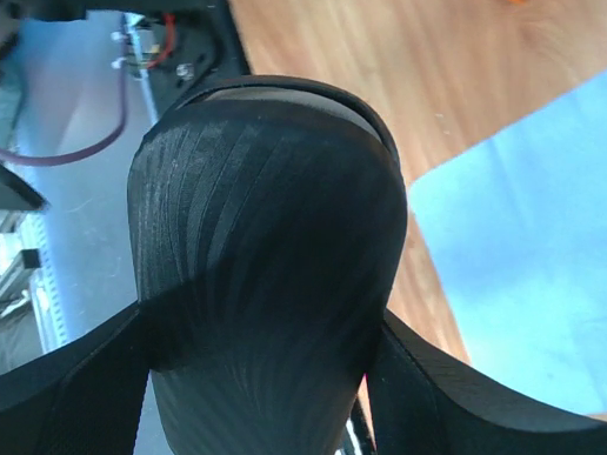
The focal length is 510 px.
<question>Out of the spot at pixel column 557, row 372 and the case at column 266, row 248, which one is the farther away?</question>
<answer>spot at pixel column 557, row 372</answer>
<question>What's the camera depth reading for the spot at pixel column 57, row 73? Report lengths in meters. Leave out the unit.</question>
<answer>0.648</answer>
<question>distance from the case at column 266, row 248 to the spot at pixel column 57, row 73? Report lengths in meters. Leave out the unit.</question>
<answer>0.662</answer>
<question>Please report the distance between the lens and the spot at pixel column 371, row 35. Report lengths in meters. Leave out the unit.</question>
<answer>0.303</answer>
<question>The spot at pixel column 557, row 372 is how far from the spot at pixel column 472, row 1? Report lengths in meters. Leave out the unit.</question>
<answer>0.184</answer>
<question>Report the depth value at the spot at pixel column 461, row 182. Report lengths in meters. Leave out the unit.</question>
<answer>0.268</answer>
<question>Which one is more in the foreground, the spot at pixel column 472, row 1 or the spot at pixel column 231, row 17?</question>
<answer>spot at pixel column 472, row 1</answer>
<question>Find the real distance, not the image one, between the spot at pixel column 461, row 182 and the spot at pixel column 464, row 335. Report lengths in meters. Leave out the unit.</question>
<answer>0.080</answer>
